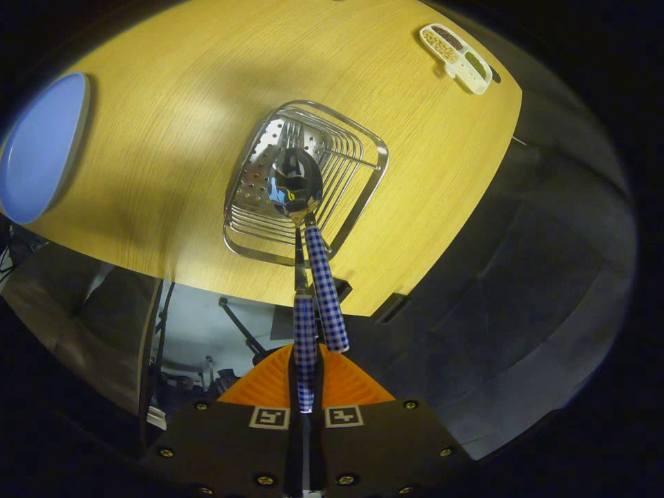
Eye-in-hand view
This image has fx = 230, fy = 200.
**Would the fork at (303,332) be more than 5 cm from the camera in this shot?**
Yes

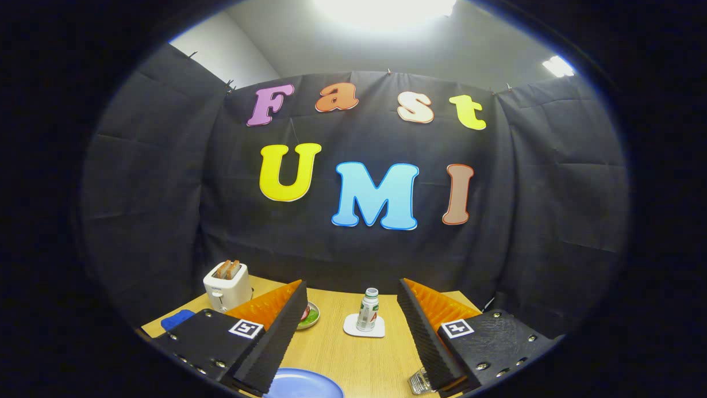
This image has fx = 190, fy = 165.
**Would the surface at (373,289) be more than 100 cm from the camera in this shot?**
No

